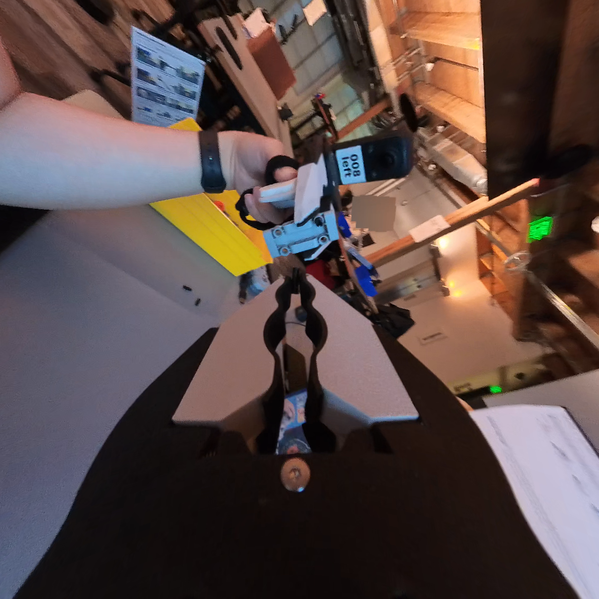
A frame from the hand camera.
**Please report the distance between the lens and the surface at <109, 68>. (in cm)**
169.7

**What's the z-distance of the surface at <11, 220> from the camera (cm)?**
25.7

**For my depth test, please say which of the surface at <67, 225> and the surface at <411, 28> is the farther object.**
surface at <411, 28>

